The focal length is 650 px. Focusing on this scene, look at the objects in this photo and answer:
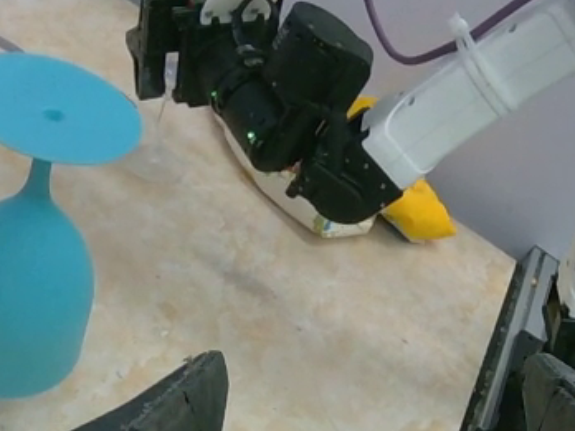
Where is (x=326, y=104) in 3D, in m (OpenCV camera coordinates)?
(0.030, -0.079, 0.480)

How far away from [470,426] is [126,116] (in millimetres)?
436

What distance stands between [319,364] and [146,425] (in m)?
0.483

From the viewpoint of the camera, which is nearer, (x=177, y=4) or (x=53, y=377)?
(x=53, y=377)

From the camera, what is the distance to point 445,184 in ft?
3.020

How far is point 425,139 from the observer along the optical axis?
47.5 centimetres

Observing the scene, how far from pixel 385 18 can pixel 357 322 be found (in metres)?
0.438

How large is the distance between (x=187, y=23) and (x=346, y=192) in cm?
17.7

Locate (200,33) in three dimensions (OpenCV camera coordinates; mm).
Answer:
(-65, -139, 529)

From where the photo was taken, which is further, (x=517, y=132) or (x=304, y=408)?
(x=517, y=132)

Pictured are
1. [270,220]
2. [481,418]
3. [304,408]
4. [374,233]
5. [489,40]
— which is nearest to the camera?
[489,40]

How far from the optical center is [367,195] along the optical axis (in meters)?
0.497

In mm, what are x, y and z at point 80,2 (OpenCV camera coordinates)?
(-262, -271, 901)

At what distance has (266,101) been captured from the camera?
0.499 meters

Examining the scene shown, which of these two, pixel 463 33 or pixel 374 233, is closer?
pixel 463 33

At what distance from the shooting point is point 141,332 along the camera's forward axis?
0.526 meters

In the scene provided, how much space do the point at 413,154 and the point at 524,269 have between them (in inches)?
17.44

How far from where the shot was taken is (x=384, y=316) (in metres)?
0.653

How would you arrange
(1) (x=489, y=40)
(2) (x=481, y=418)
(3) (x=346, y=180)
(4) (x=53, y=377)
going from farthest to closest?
(2) (x=481, y=418), (3) (x=346, y=180), (1) (x=489, y=40), (4) (x=53, y=377)

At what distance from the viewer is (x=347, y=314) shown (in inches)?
24.96

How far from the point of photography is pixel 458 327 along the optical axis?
685 millimetres

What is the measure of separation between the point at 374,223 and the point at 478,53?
35.6cm

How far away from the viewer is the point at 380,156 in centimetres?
48.1
